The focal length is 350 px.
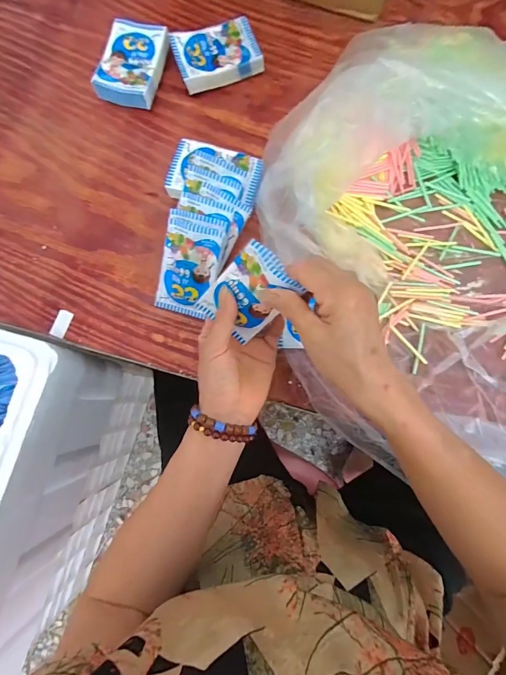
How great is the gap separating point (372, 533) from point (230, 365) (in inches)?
12.20

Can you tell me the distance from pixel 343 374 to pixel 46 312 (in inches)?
14.11

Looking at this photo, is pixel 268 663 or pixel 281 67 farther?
pixel 281 67

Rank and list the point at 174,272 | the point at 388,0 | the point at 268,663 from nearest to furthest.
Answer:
1. the point at 268,663
2. the point at 174,272
3. the point at 388,0

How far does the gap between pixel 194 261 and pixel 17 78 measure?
37.1cm

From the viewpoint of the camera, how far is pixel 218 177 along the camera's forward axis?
0.404 metres

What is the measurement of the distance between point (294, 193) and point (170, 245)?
0.148 meters

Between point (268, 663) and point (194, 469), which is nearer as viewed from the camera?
point (268, 663)

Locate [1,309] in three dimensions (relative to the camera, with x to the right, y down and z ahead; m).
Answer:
(-0.303, -0.033, 0.422)

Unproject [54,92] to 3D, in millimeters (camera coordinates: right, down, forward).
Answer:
(-265, -326, 467)

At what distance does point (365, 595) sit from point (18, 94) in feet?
2.382

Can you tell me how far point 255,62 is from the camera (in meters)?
0.456

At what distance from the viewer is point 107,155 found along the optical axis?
0.454 metres

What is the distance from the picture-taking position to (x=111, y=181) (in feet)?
1.470

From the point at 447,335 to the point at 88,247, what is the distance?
1.464 feet

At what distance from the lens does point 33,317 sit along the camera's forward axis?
1.377 feet

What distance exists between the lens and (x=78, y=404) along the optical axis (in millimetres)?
477

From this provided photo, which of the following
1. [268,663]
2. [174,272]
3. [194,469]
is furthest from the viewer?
[174,272]

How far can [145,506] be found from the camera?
1.089 ft

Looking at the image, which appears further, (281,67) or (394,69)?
(281,67)

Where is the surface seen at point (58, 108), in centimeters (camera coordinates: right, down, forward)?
(-25.6, -30.2, 46.3)

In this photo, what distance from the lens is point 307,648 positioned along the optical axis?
23.0 centimetres

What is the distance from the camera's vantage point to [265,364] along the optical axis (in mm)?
364
